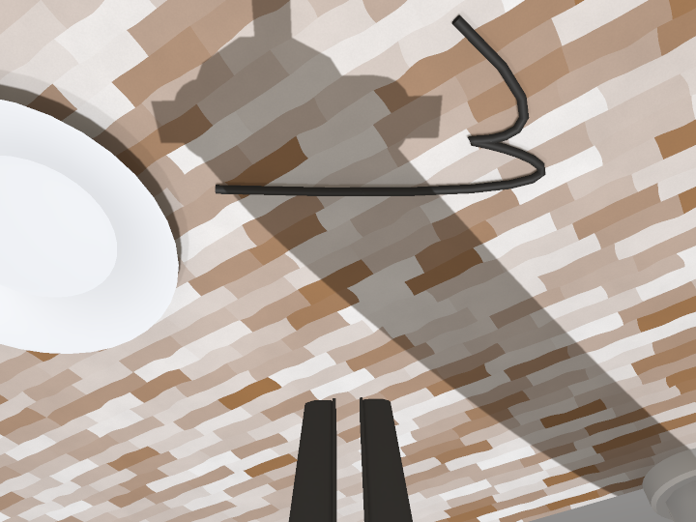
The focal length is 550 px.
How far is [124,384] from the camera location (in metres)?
0.397

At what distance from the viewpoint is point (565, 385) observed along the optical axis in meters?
0.404

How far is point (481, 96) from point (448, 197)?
2.30 inches

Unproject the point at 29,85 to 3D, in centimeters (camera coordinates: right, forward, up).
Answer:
(-15.2, 26.2, 8.4)

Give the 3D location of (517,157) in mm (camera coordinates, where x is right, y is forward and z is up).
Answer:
(87, 284, 54)

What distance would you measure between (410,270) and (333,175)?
0.262 feet

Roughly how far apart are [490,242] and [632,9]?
13.5cm

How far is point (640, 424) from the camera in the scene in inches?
17.12

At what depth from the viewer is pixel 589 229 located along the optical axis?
12.53 inches

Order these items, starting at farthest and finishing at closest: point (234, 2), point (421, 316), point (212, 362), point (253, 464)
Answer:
point (253, 464)
point (212, 362)
point (421, 316)
point (234, 2)

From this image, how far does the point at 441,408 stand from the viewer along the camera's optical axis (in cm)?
41.9

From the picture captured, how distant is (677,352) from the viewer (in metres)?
0.383

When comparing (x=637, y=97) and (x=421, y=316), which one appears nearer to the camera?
(x=637, y=97)

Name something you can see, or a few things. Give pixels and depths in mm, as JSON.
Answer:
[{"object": "plate", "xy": [75, 241], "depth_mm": 314}]

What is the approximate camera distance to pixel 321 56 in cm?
25.6

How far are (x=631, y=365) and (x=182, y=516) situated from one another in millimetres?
411

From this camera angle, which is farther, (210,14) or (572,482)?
(572,482)

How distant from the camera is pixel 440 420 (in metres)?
0.428
